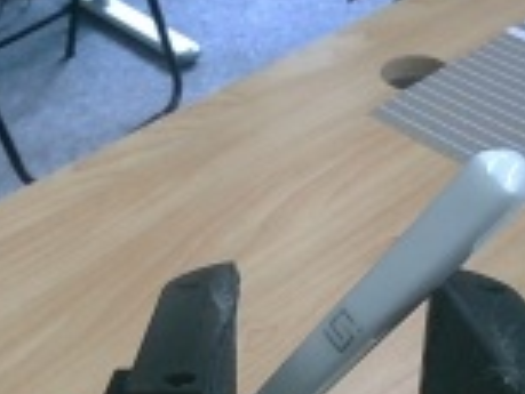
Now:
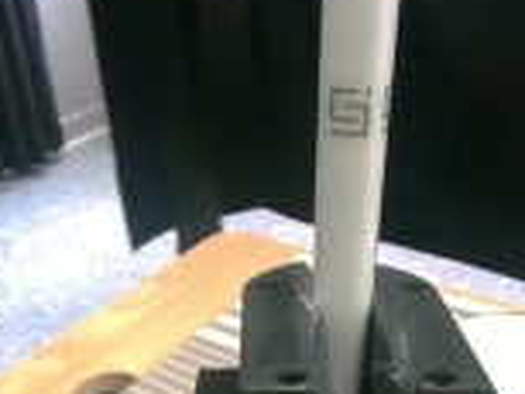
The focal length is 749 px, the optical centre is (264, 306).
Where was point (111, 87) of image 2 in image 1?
out of view
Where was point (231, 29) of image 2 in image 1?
out of view
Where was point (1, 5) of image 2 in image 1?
out of view
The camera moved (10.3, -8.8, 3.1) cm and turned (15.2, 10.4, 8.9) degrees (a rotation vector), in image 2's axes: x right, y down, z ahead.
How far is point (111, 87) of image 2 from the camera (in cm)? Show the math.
In image 1: out of view, so can't triangulate
Depth ~ 149.2 cm
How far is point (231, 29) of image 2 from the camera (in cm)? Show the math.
In image 1: out of view, so can't triangulate
Depth ~ 154.1 cm
